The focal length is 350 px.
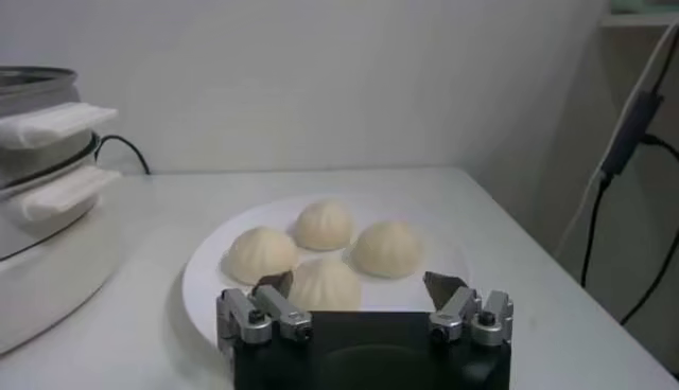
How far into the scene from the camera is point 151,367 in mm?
303

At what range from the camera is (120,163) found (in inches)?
25.85

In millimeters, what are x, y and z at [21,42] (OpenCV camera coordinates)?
(-528, -252, 568)

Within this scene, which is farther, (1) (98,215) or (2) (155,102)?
(2) (155,102)

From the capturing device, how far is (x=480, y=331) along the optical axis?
0.477 ft

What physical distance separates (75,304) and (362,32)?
1.762ft

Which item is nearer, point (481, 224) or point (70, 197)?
point (70, 197)

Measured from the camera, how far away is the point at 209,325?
31.7 centimetres

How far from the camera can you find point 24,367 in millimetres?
299

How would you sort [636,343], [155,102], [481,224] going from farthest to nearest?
[155,102] > [481,224] > [636,343]

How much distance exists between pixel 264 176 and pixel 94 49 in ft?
1.147

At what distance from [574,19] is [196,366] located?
2.424 ft

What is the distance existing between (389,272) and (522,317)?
0.148 metres

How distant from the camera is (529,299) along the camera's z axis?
40.0 cm

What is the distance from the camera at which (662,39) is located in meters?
0.569

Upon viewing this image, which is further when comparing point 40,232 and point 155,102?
point 155,102

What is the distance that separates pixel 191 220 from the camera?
529 mm

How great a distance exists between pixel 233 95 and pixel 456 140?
420 millimetres

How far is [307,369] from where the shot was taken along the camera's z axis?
0.422 feet

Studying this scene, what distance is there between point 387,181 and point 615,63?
456 mm

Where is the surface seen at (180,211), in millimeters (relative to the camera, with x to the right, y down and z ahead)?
(-259, 24, 552)

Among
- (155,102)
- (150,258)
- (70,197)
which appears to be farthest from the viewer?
(155,102)

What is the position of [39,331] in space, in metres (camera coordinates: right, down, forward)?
(-0.279, 0.124, 0.317)
